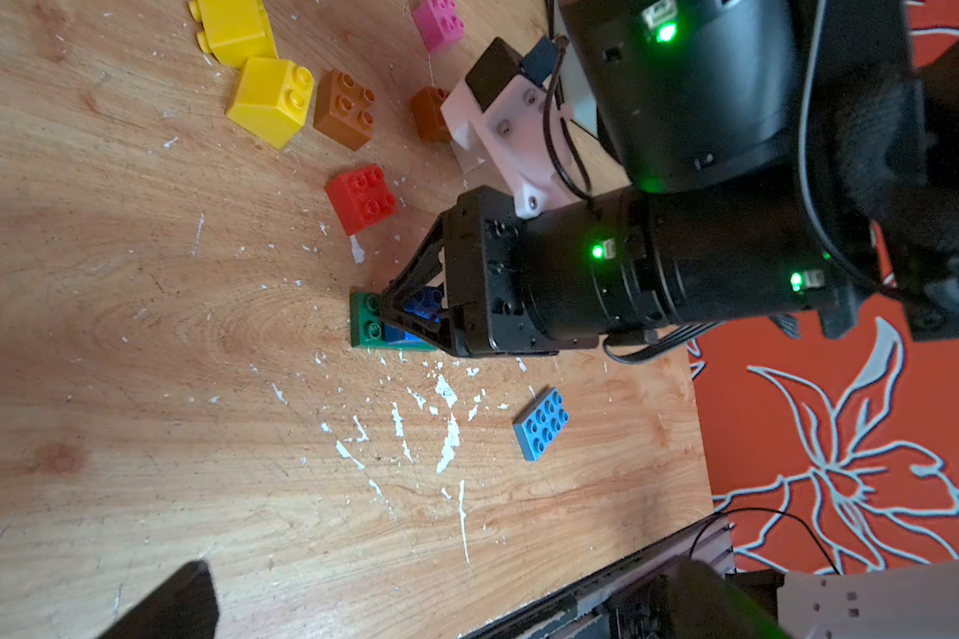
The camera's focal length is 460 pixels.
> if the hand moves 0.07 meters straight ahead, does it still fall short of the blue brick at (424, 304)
Yep
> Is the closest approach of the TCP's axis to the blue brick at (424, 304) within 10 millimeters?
Nope
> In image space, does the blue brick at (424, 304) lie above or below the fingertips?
Above
